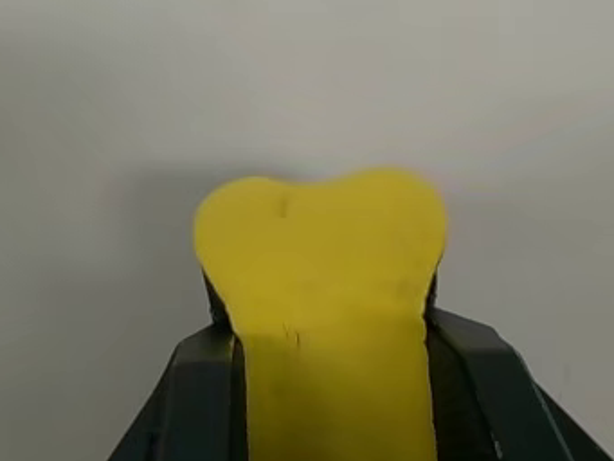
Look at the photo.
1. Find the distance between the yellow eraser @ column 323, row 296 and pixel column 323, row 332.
0.005 meters
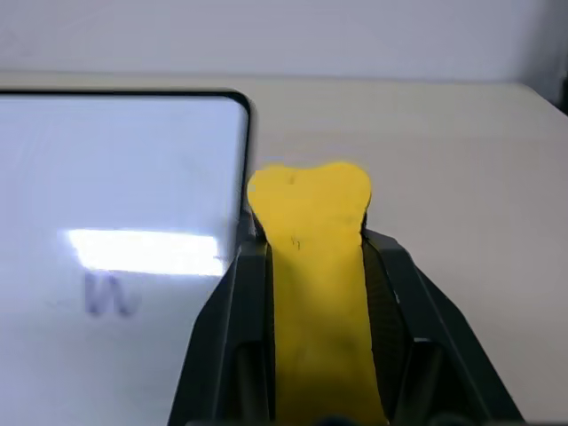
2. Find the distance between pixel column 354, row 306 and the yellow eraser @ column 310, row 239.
0.021 meters
